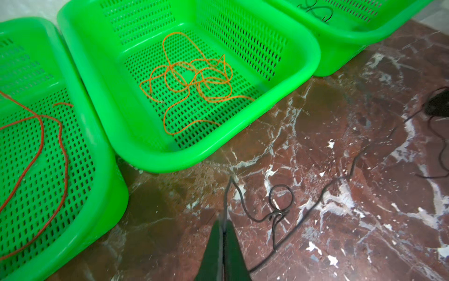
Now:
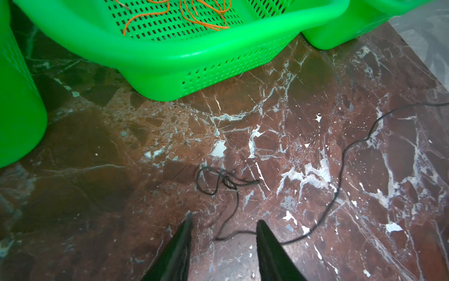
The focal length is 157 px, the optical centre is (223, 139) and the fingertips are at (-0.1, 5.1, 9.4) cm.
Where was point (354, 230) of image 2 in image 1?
[392, 257]
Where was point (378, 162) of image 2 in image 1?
[414, 177]
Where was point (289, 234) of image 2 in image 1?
[315, 264]
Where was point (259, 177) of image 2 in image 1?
[278, 212]
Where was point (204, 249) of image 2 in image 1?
out of view
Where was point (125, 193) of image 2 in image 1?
[177, 238]
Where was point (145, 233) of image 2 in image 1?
[193, 268]
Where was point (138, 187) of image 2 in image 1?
[184, 232]
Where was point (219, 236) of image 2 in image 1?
[248, 268]
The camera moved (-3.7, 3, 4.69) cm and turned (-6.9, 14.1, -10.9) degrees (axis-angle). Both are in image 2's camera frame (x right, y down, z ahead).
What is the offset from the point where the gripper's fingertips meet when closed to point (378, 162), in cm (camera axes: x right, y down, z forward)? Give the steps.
Match in image 1: (414, 177)
Lens distortion: small
With the camera's turn undone = (414, 177) rotated by (6.9, -14.1, 10.9) degrees = (330, 176)
Disparity in x = 330 - 378 = -48 px
Pixels from centre = 330 - 223 = 107 px
Depth = (focal length * move right - pixels from centre * move ahead) / disparity = (157 * (-3.7) - 107 * 4.69) / (-48) = (-580.9 - 501.83) / (-48) = -1082.73 / (-48) = 22.6 cm
Right of the camera ≈ 22.3 cm
Down from the camera ≈ 3.1 cm
Offset = (right, down, depth) - fingertips = (22.3, 3.1, 22.6) - (-0.1, 5.1, 9.4) = (22.4, -2.0, 13.2) cm
Between the fingers? no
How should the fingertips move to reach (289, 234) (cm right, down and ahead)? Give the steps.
Match in image 1: (315, 264)
Lens distortion: small
With the camera's turn undone = (315, 264) rotated by (6.9, -14.1, 10.9) degrees = (245, 236)
Disparity in x = 245 - 289 = -44 px
Pixels from centre = 245 - 223 = 22 px
Depth = (focal length * move right - pixels from centre * move ahead) / disparity = (157 * (-3.7) - 22 * 4.69) / (-44) = (-580.9 - 103.18) / (-44) = -684.08 / (-44) = 15.5 cm
Right of the camera ≈ 6.5 cm
Down from the camera ≈ 8.7 cm
Offset = (right, down, depth) - fingertips = (6.5, 8.7, 15.5) - (-0.1, 5.1, 9.4) = (6.6, 3.6, 6.1) cm
Between the fingers? no
